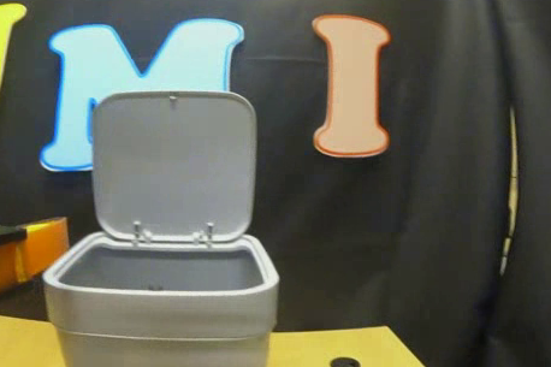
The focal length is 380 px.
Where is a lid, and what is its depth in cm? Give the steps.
Pixel: (171, 135)
Edge pixels: (93, 166), (254, 166)
Size in the image = 254 - 93 = 161 px
Physical size ≈ 18.9 cm
Distance = focal length × physical size / size in the image = 380 × 18.9 / 161 = 44.6 cm
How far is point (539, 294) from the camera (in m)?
0.539
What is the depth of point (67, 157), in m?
0.607
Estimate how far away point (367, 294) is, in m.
0.736
